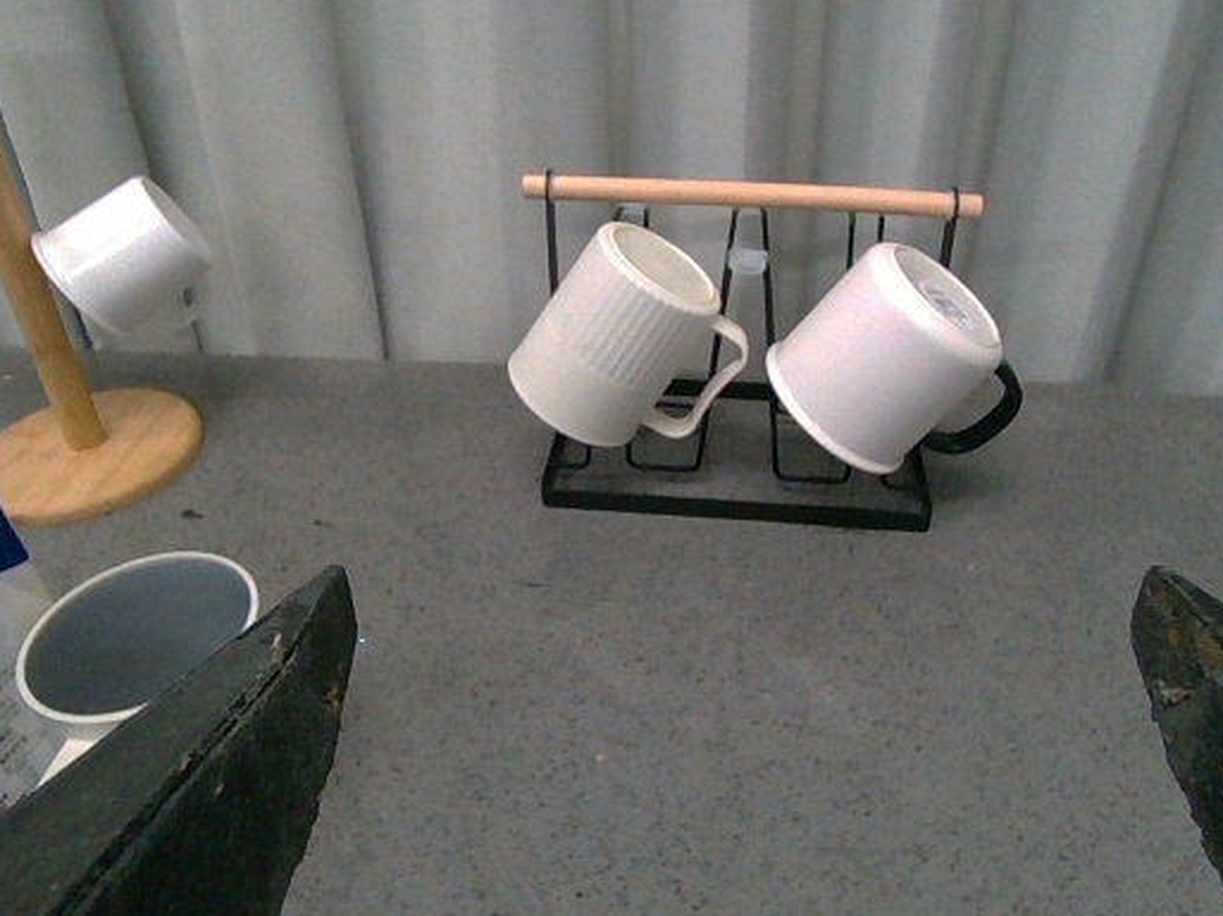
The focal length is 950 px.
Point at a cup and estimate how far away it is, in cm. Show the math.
Position in the image: (632, 313)
Opposite edges: (572, 438), (695, 262)
Span in pixels = √((695 − 572)² + (438 − 262)²) = 215 px
Physical span ≈ 11.5 cm
Depth = focal length × physical span / span in pixels = 950 × 11.5 / 215 = 50.8 cm
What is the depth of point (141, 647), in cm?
38.0
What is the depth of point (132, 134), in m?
0.64
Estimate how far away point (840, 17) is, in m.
0.60
